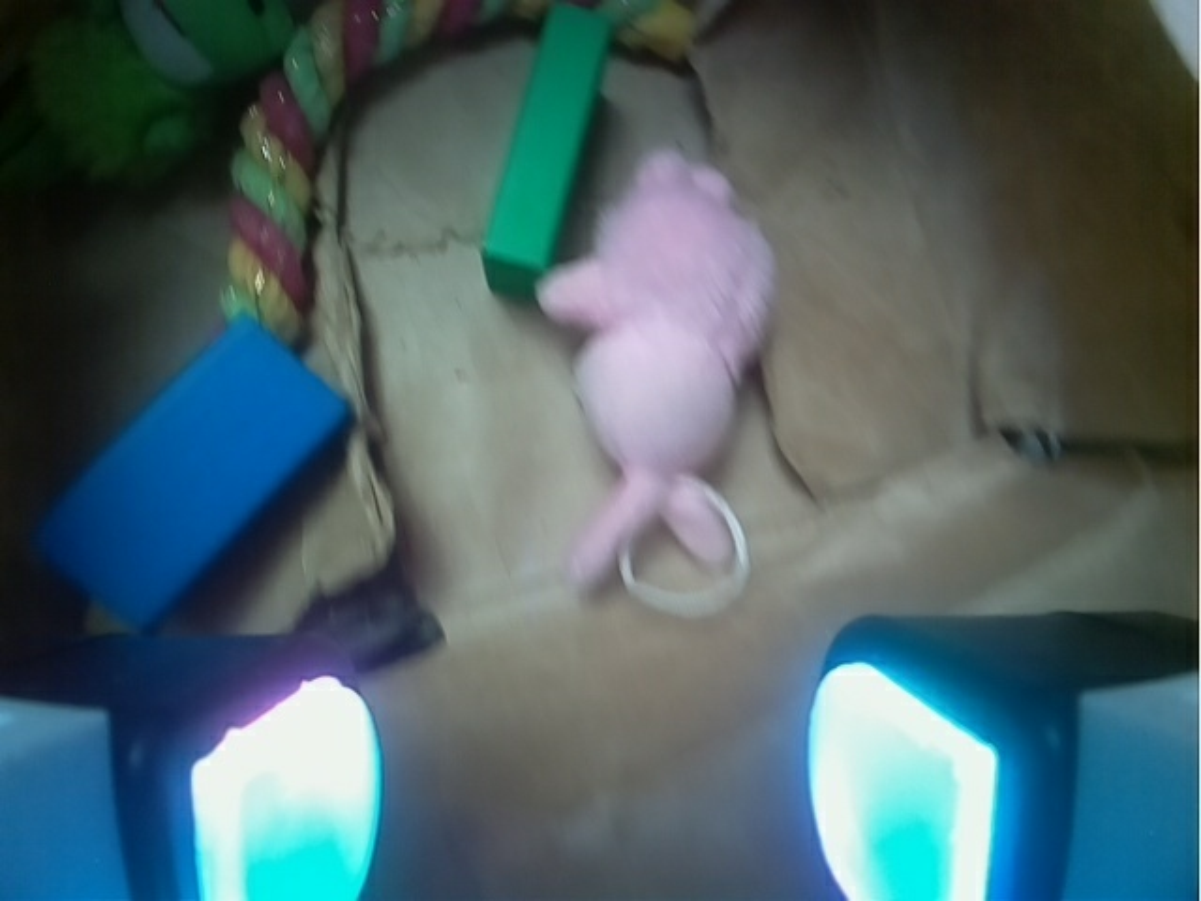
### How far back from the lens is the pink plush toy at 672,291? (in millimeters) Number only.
128

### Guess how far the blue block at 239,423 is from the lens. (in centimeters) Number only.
12.7

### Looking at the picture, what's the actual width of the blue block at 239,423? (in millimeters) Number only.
30

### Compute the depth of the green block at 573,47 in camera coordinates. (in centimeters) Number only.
13.6

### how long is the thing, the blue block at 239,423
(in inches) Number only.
2.5

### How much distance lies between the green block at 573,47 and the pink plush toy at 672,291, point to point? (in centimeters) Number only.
6.2

